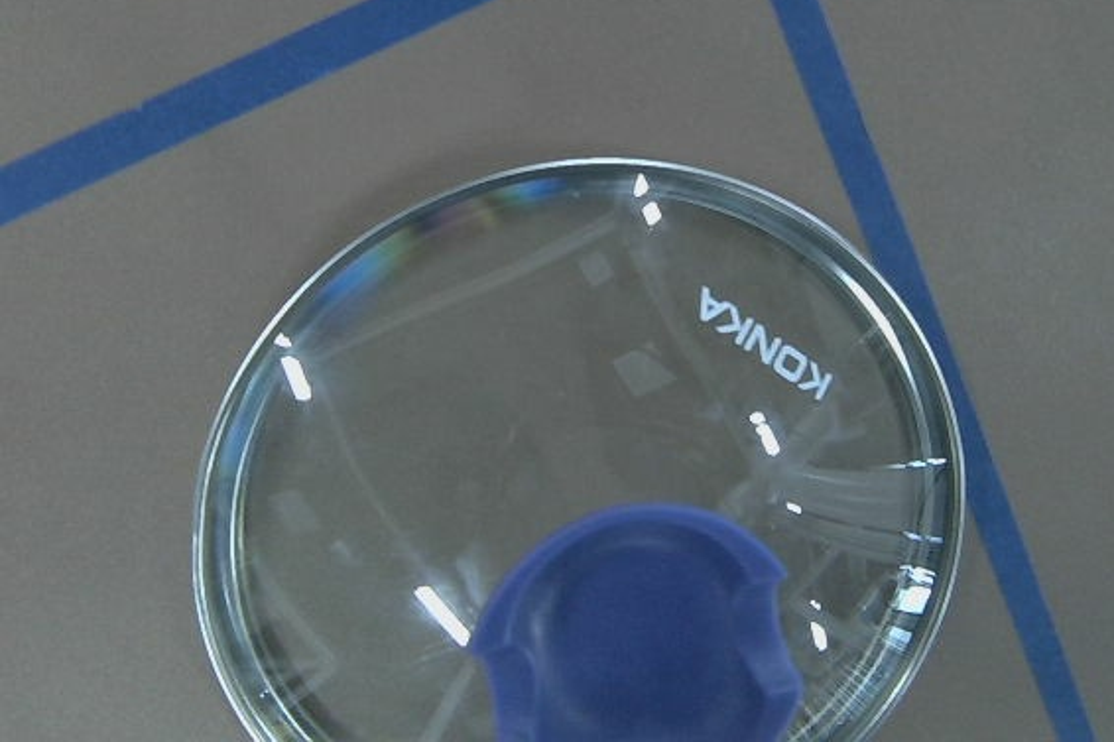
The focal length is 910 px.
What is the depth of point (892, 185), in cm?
21.3
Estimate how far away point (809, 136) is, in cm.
20.8
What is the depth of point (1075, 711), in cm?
24.6
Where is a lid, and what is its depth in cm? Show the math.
Location: (587, 457)
Edge pixels: (207, 450), (957, 450)
Size in pixels = 957 - 207 = 750 px
Actual size ≈ 17.2 cm
Distance from the camera = focal length × actual size / size in pixels = 910 × 17.2 / 750 = 20.9 cm
